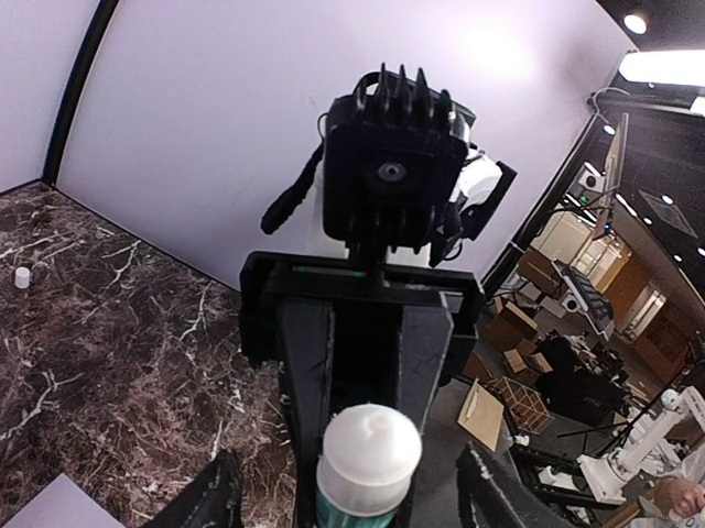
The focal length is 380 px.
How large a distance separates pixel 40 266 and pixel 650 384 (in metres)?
6.126

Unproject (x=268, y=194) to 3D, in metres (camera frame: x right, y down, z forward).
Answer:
(-0.149, -0.142, 0.732)

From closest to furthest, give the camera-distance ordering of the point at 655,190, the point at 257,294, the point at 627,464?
the point at 257,294 < the point at 627,464 < the point at 655,190

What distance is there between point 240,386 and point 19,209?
54.3 cm

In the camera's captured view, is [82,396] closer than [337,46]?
Yes

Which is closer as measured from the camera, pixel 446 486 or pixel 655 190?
pixel 446 486

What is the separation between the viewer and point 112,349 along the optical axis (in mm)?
449

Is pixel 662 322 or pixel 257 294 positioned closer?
pixel 257 294

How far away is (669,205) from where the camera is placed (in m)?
3.565

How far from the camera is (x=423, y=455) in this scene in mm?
598

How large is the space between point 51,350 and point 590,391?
12.698 ft

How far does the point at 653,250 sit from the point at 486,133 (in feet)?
19.451

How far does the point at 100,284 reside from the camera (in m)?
0.530

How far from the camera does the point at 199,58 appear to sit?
0.623 meters

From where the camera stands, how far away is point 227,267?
79.7 cm

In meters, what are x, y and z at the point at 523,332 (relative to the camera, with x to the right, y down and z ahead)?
(1.817, 0.675, 3.481)

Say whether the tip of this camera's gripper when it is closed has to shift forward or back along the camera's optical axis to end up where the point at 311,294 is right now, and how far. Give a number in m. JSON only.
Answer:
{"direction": "forward", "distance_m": 0.046}

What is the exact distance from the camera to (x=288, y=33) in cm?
60.7

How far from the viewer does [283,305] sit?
134mm

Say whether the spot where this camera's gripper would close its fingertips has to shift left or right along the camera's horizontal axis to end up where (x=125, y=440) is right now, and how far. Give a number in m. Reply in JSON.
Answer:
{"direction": "left", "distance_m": 0.254}

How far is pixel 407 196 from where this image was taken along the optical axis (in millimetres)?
110

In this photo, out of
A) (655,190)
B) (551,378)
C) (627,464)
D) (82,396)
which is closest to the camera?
(82,396)

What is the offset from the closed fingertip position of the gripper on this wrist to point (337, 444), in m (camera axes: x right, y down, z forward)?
(-0.004, -0.017, -0.020)

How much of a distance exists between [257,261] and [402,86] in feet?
0.310

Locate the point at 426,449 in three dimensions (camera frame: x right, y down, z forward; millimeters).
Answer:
(151, 331, 617)

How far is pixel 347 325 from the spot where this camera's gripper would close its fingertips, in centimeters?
6.0

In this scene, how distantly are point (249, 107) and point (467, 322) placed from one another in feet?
2.116
